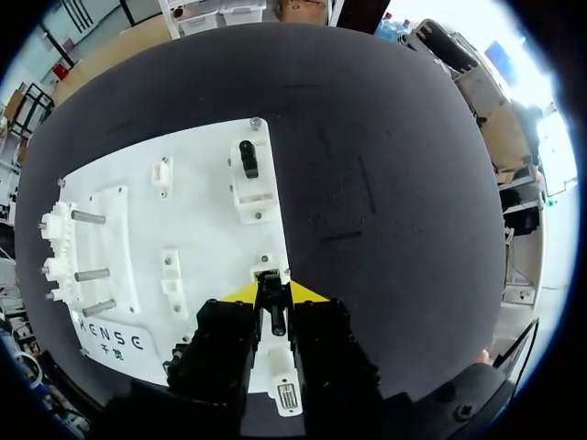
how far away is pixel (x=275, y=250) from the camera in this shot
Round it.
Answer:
6 inches.
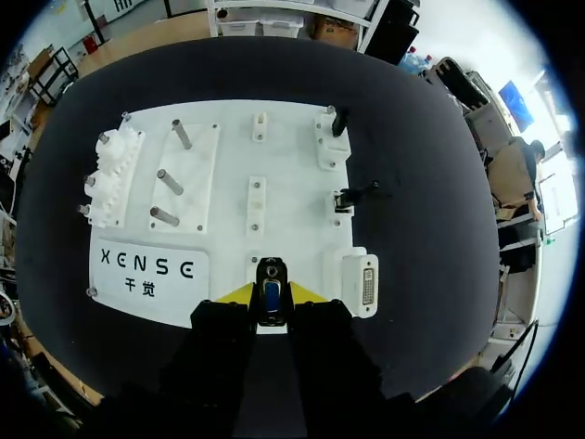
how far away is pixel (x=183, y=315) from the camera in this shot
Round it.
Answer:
6 inches.
